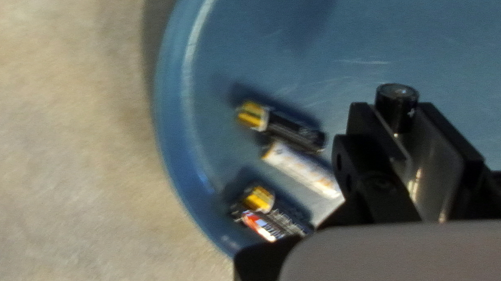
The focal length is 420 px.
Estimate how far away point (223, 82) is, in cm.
22.3
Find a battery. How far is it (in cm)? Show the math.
Pixel: (395, 100)
Opposite edges: (375, 101), (414, 113)
Apparent span = √((414 − 375)² + (113 − 101)²) = 41 px
Actual span ≈ 1.3 cm
Depth = focal length × actual span / apparent span = 420 × 1.3 / 41 = 13.3 cm
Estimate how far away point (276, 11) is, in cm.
20.9
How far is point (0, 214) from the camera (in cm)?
26.8
